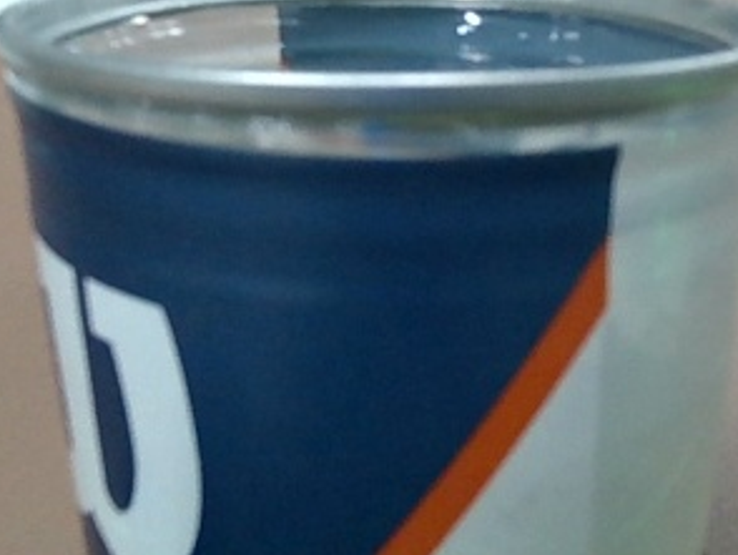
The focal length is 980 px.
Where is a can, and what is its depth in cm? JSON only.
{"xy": [392, 229], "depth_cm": 8.0}
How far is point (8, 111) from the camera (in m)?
0.47
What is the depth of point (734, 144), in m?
0.09
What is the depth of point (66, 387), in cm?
10.2
